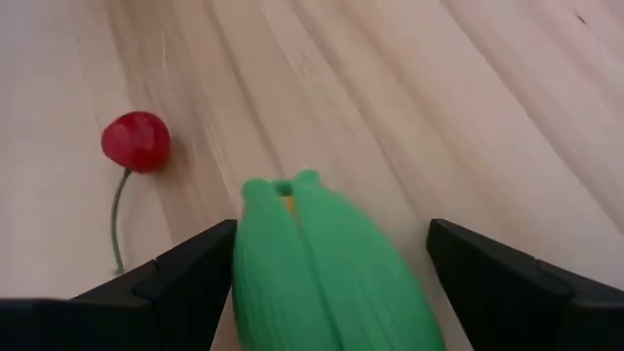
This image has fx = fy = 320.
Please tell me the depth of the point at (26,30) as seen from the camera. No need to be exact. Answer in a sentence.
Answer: From where the picture was taken, the point at (26,30) is about 17 centimetres away.
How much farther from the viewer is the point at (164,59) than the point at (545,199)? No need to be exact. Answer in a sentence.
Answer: Relative to the point at (545,199), the point at (164,59) is further back by 4 centimetres.
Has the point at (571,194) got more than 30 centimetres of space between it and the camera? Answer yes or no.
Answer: no
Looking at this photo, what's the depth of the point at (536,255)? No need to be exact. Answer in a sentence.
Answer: The image puts the point at (536,255) at a depth of 11 centimetres.
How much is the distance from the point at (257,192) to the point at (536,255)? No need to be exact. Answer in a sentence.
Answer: The straight-line distance between the point at (257,192) and the point at (536,255) is 10 centimetres.
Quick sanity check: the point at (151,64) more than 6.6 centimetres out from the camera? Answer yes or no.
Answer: yes
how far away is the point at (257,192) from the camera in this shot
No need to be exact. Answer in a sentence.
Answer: The scene depth at the point at (257,192) is 11 centimetres.
